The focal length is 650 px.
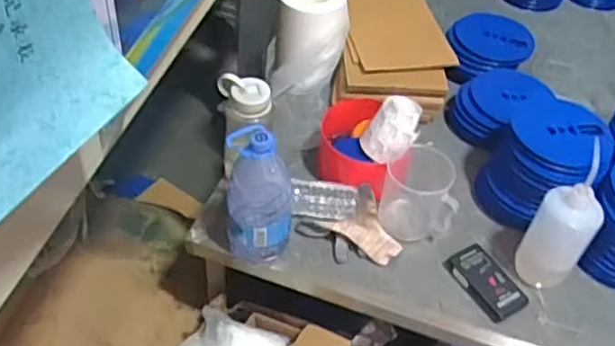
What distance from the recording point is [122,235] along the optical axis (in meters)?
1.379

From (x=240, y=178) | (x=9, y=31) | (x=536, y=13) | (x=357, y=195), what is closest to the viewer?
(x=9, y=31)

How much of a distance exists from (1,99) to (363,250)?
2.370 feet

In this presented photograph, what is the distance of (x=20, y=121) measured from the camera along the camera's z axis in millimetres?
447

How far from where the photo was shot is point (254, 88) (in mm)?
1049

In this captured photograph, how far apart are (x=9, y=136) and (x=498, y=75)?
3.580 feet

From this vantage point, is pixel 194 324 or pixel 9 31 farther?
pixel 194 324

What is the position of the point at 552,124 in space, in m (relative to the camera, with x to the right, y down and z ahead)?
(0.413, -0.082, 1.100)

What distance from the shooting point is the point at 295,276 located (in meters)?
1.087

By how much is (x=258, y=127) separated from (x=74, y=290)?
55.5 centimetres

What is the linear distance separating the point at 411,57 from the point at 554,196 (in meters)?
0.464

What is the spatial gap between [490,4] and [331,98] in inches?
23.81

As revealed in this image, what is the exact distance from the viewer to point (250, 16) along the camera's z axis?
1539 millimetres

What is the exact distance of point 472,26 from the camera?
1386mm

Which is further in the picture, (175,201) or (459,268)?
(175,201)

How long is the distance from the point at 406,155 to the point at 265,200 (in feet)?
0.928

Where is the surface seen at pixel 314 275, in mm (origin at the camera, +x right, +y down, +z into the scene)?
(12, 172, 1083)

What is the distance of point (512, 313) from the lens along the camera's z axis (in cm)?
100.6

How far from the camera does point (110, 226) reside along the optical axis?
1396 mm

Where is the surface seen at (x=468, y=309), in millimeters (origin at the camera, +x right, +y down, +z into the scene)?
(253, 215, 1019)

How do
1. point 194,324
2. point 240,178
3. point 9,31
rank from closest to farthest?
1. point 9,31
2. point 240,178
3. point 194,324

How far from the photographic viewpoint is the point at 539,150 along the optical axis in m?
1.034

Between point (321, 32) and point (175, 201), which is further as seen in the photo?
point (175, 201)
